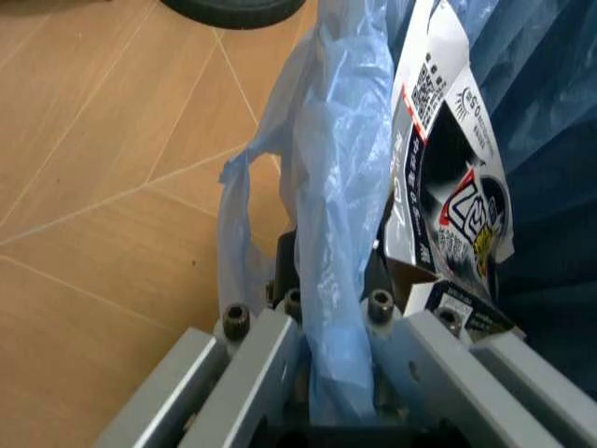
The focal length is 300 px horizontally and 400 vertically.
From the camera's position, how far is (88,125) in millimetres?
487

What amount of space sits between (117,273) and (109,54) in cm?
32.7

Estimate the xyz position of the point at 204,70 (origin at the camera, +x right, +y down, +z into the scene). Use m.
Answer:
(-0.174, -0.221, 0.579)

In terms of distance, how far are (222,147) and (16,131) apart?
30.7 cm

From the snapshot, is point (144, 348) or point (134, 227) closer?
point (144, 348)

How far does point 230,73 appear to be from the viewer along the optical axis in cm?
59.1

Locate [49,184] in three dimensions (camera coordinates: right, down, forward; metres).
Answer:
(-0.360, -0.044, 0.440)

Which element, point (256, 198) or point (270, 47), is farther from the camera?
point (270, 47)

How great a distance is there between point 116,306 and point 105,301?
14mm

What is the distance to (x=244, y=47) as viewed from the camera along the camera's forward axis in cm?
62.3

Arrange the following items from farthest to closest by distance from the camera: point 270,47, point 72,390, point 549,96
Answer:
point 270,47 → point 72,390 → point 549,96

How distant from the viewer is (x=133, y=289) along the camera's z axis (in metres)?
0.411

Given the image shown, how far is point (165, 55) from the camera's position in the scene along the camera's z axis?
1.884ft

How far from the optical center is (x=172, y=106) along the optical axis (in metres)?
0.533

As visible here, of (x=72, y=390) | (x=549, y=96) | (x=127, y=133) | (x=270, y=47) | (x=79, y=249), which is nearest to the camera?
(x=549, y=96)

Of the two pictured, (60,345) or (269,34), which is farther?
(269,34)

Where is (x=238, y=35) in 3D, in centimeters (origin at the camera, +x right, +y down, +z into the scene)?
(-12.0, -29.8, 63.3)

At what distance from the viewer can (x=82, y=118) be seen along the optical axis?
0.491 metres

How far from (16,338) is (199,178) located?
0.897 feet

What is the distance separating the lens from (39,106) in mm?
482

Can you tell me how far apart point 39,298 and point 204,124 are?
30.3cm

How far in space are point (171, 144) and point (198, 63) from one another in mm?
154

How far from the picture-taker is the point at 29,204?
42.4 cm
